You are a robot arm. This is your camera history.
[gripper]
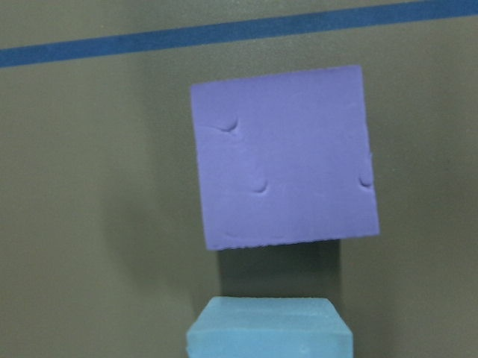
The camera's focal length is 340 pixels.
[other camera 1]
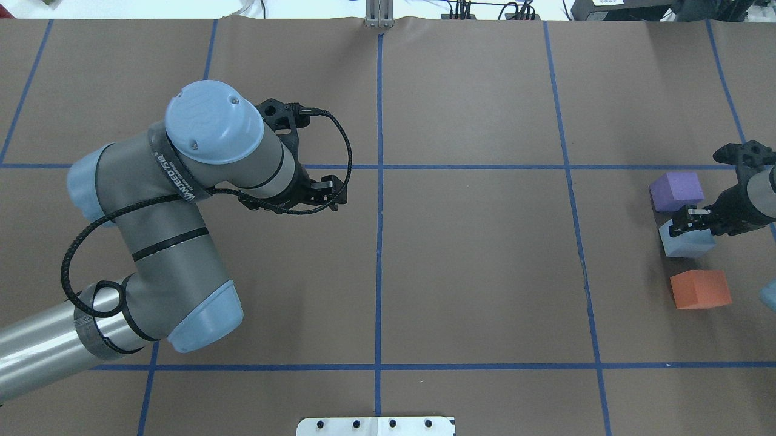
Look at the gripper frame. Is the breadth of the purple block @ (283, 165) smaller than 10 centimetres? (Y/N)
Y
